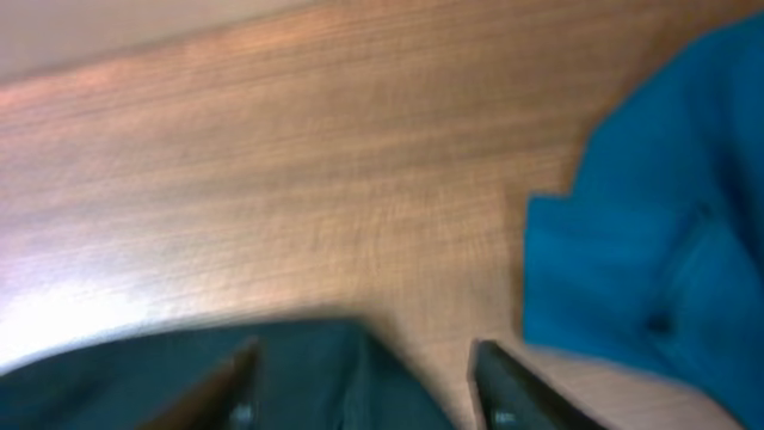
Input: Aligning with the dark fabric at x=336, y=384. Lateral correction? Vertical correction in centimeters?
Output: Slide 2.1 cm to the left and 8.4 cm down.
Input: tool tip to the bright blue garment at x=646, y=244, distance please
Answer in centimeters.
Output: Estimated at 17.2 cm.
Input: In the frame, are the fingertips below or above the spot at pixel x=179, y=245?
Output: In the frame, the fingertips are below the spot at pixel x=179, y=245.
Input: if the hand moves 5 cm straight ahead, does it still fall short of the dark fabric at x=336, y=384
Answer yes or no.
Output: yes
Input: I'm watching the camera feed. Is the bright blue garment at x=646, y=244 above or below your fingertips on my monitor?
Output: The bright blue garment at x=646, y=244 appears above the fingertips in the camera image.
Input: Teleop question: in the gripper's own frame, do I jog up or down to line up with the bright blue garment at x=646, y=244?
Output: To aim directly at the bright blue garment at x=646, y=244, the end effector must shift, in its own frame, down.
